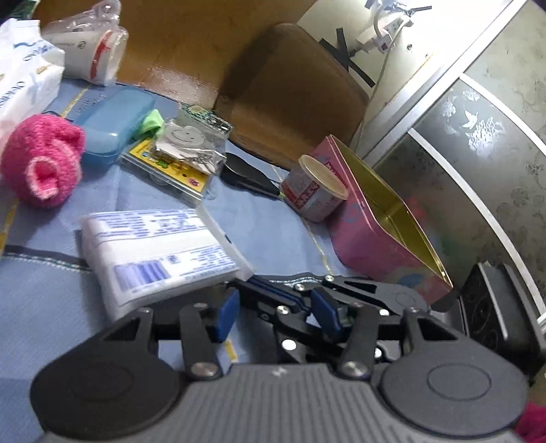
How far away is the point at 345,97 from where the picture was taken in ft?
1.659

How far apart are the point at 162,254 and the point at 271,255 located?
0.113 m

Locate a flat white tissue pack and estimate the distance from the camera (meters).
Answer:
(157, 252), 0.130 meters

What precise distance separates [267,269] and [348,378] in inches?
6.27

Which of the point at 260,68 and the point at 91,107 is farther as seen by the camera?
the point at 260,68

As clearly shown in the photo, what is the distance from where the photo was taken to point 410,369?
0.054 metres

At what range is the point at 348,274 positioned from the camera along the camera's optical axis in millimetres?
300

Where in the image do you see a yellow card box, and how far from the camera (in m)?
(171, 167), 0.204 m

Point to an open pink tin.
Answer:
(386, 225)

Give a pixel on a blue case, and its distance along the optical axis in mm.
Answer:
(109, 126), 155 mm

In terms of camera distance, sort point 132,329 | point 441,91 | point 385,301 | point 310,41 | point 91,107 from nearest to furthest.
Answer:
point 132,329 < point 385,301 < point 91,107 < point 310,41 < point 441,91

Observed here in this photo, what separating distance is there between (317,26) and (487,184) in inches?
21.27

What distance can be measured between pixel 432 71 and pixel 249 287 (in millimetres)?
777

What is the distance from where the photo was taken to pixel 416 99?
23.10 inches

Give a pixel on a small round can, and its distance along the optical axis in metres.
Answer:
[314, 187], 0.299 metres

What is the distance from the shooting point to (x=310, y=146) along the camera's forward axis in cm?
55.7

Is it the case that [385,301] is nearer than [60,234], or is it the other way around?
[60,234]

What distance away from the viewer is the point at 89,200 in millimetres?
138

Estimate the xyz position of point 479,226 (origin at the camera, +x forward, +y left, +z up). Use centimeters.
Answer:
(48.5, -49.6, 1.9)

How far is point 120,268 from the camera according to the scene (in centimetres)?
10.6

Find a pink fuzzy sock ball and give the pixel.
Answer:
(44, 164)

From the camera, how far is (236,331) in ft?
0.506

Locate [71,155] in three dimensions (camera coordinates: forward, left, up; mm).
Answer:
(109, 124, 47)
